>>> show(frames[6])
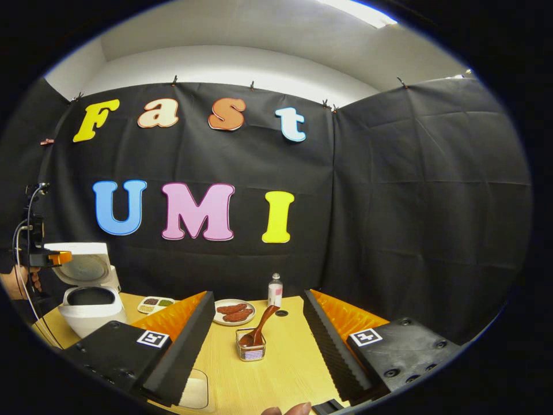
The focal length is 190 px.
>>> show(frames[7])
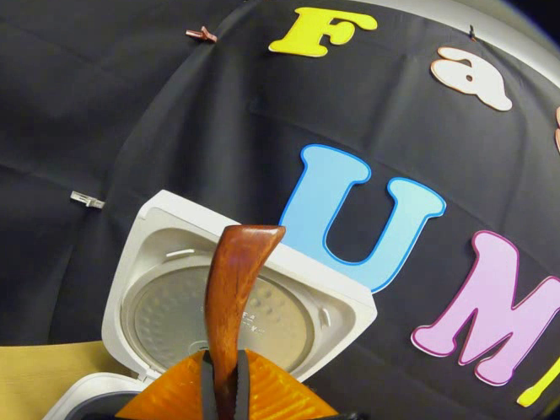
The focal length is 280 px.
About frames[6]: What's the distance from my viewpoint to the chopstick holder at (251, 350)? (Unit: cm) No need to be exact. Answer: 33 cm
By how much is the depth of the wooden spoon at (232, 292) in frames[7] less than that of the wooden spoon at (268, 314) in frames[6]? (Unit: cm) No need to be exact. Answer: 32 cm
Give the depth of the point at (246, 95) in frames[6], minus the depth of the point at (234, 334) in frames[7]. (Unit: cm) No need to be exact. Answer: 85 cm
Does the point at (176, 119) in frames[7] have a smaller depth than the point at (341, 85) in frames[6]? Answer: Yes
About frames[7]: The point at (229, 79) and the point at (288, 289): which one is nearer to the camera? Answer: The point at (288, 289)
